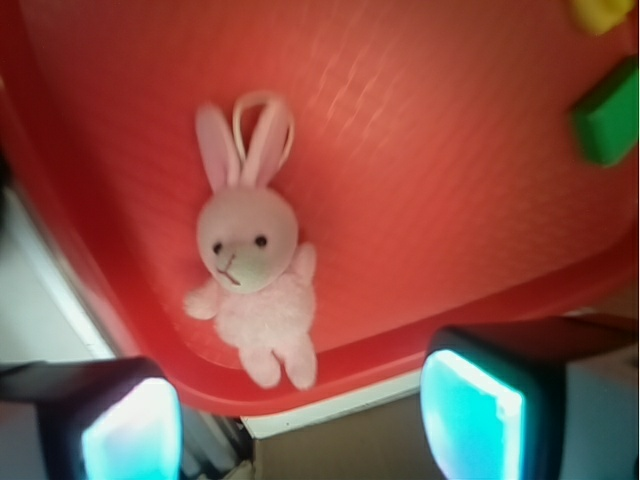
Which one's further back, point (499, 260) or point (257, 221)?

point (499, 260)

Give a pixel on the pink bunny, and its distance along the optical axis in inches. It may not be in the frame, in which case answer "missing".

(254, 279), 4.5 inches

